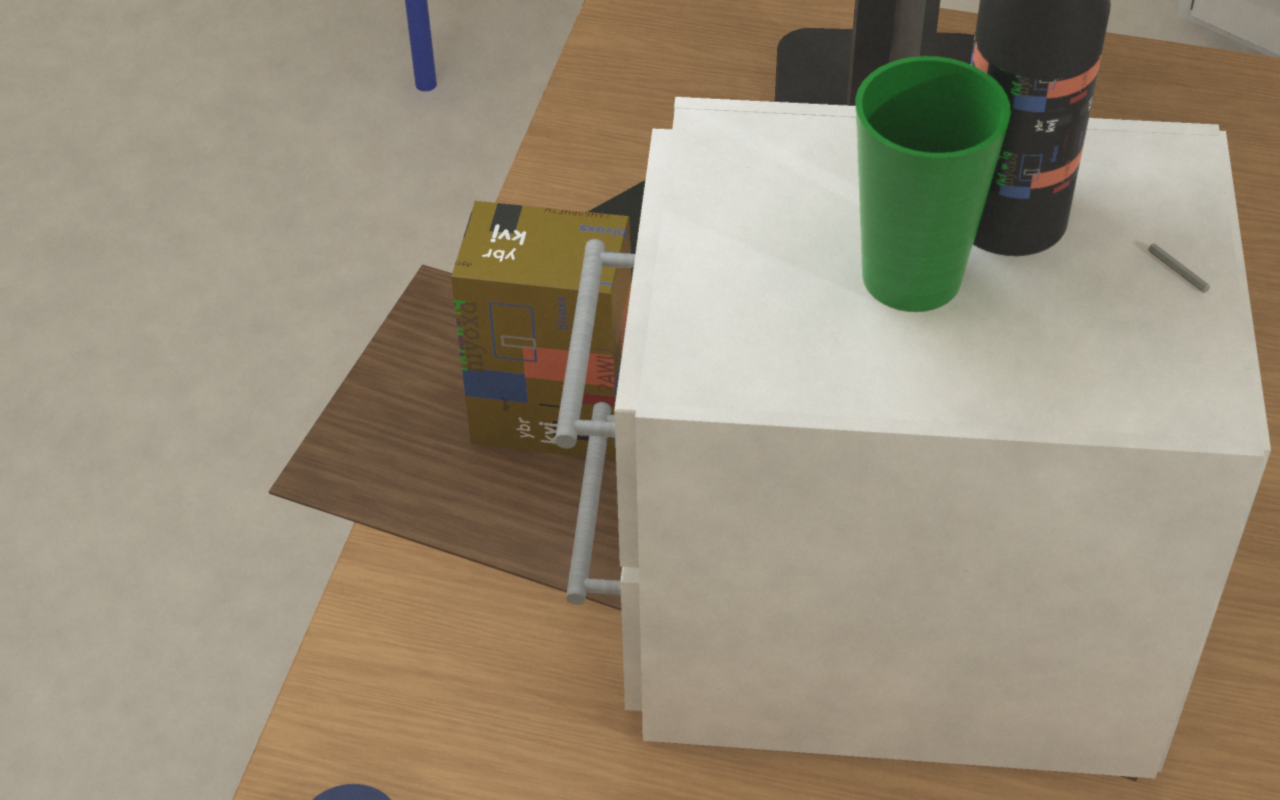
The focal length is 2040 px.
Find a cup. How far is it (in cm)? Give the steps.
Location: (923, 188)
Opposite edges: (933, 56), (933, 309)
Apparent size = 309 − 56 = 253 px
Actual size ≈ 12.4 cm
Distance from the camera = focal length × actual size ÷ apparent size = 2040 × 12.4 ÷ 253 = 100.0 cm
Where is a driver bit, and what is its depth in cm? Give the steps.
Location: (1179, 268)
Opposite edges: (1150, 246), (1207, 289)
Apparent size = √((1207 − 1150)² + (289 − 246)²) = 71 px
Actual size ≈ 3.6 cm
Distance from the camera = focal length × actual size ÷ apparent size = 2040 × 3.6 ÷ 71 = 103.4 cm
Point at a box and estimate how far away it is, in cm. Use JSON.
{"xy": [534, 321], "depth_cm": 123.2}
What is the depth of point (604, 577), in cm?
126.0
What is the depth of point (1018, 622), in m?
1.061
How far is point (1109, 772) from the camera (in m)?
1.161
